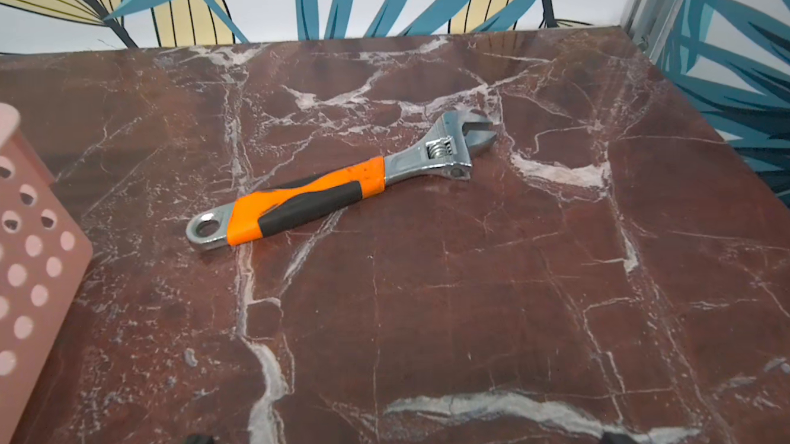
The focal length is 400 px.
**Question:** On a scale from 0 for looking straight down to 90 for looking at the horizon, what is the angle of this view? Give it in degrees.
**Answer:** 42

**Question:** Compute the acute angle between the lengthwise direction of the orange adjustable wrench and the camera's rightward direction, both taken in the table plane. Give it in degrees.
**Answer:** 30

